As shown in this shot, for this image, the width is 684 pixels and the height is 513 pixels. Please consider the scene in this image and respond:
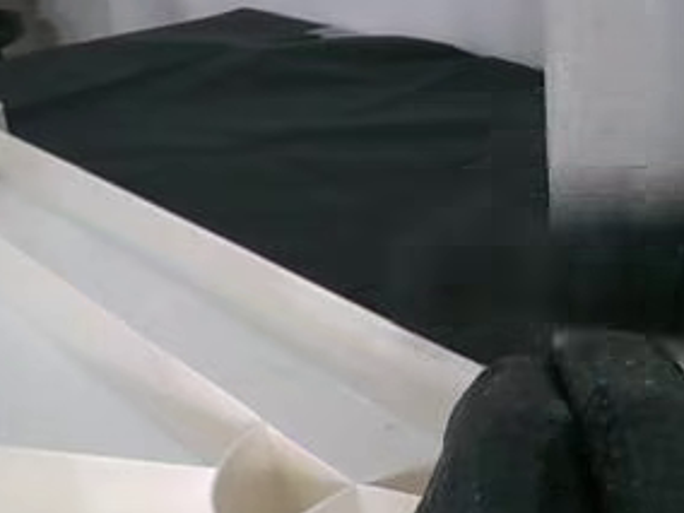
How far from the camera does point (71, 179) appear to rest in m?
0.522

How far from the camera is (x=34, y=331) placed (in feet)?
1.323

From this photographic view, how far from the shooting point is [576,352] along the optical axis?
3.43 inches

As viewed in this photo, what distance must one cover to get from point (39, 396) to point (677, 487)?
1.031ft

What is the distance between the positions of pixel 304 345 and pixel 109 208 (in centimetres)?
18.0

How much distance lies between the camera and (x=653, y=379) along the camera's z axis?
7.9cm

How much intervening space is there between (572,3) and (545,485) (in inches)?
4.81

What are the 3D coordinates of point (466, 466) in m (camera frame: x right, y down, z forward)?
(0.009, 0.016, 0.074)

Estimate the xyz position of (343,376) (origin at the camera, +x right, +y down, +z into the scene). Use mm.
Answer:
(1, 39, 321)

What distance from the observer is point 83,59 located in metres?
0.905

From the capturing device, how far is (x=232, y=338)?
0.359 meters

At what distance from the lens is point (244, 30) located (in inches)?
35.99

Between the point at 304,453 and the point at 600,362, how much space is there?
0.171 m

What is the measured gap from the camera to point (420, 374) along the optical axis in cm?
29.3

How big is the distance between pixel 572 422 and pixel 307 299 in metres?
0.279

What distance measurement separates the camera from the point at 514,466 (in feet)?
0.234

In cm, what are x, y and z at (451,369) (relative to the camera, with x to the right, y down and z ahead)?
(3.2, 3.3, 27.9)

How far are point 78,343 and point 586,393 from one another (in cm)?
32.7
